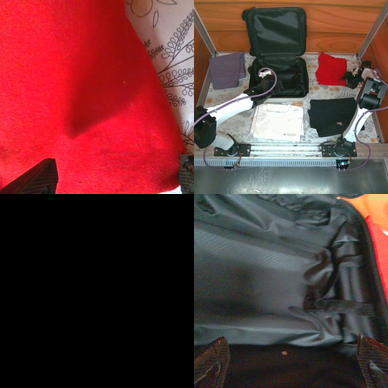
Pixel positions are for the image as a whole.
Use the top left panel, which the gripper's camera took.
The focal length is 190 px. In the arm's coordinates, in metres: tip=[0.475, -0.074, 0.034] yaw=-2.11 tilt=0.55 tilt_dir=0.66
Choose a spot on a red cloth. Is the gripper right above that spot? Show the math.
Red cloth: at (57, 83)
Spot straight below the gripper: (131, 152)
Gap right in the picture ≈ -0.047 m
Gap up in the picture ≈ 0.038 m
Picture right, in the arm's axes = (cos(yaw), sin(yaw)) = (cos(-2.11), sin(-2.11)) = (-0.513, -0.858)
Picture up, in the arm's axes = (-sin(yaw), cos(yaw)) = (0.858, -0.513)
Move = gap right · picture right + gap up · picture up = -0.047 · (-0.513, -0.858) + 0.038 · (0.858, -0.513) = (0.057, 0.021) m
New position = tip + move = (0.475, -0.074) + (0.057, 0.021) = (0.532, -0.053) m
Distance to move = √(0.057² + 0.021²) = 0.061 m
Lined up (within 0.02 m)? 0.061 ≥ 0.02, so no
